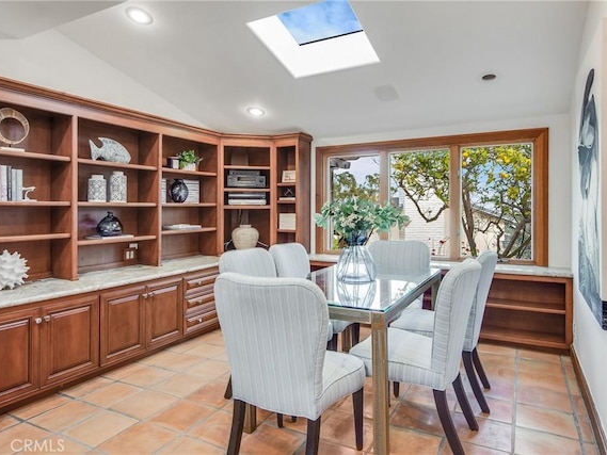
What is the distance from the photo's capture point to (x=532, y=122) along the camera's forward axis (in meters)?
3.94

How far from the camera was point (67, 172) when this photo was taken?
311 cm

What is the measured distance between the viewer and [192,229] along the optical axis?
4.28 m

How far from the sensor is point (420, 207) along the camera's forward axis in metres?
4.53

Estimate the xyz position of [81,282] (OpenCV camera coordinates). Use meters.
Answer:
(-1.68, 0.42, 3.01)

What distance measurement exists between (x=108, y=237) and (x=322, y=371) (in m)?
2.53

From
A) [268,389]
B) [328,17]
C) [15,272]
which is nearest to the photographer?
[268,389]

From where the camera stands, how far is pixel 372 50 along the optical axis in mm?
3328

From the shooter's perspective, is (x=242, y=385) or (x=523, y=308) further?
(x=523, y=308)

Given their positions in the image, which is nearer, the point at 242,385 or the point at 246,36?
the point at 242,385

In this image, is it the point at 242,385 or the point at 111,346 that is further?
the point at 111,346

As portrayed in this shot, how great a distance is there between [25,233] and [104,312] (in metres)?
0.89

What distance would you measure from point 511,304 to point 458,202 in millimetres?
1138

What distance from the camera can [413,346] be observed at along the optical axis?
2.30m

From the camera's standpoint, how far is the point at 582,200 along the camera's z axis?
8.63 feet

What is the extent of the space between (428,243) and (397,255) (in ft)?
3.20

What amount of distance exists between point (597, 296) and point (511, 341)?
201 centimetres

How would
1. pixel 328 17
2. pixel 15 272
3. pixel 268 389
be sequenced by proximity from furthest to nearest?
pixel 328 17, pixel 15 272, pixel 268 389

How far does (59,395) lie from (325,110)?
11.1ft

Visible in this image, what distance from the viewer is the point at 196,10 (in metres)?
2.85

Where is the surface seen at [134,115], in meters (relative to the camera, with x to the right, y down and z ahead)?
(-1.51, -1.00, 3.57)

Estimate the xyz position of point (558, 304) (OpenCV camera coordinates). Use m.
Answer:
(2.34, 0.71, 3.78)

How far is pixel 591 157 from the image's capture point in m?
2.21
